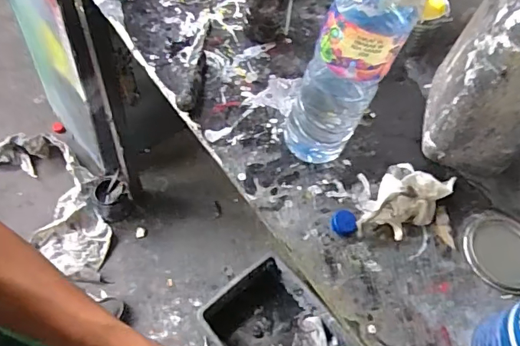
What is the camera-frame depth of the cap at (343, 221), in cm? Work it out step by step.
Edge pixels: (343, 209), (343, 237)
Physical span across the line of sight ≈ 3.6 cm
Span in the image = 237 − 209 = 28 px
Focal length ≈ 470 px
Depth = focal length × physical span ÷ span in the image = 470 × 3.6 ÷ 28 = 60.4 cm
